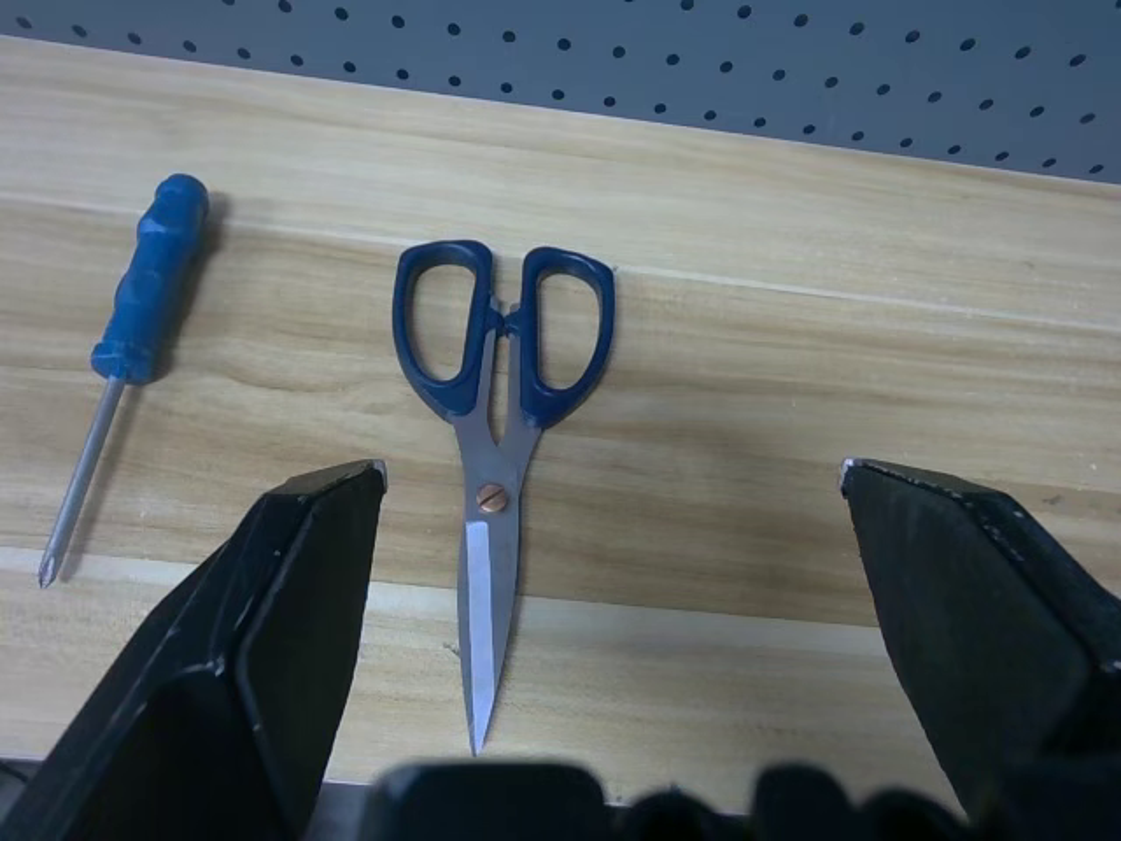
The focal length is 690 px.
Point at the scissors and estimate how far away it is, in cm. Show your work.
Location: (458, 398)
Edge pixels: (467, 725), (503, 315)
Size in pixels = √((503 − 467)² + (725 − 315)²) = 412 px
Real size ≈ 14.0 cm
Distance = focal length × real size / size in pixels = 690 × 14.0 / 412 = 23.4 cm
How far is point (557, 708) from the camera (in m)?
0.207
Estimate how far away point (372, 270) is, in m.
0.270
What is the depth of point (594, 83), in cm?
31.1
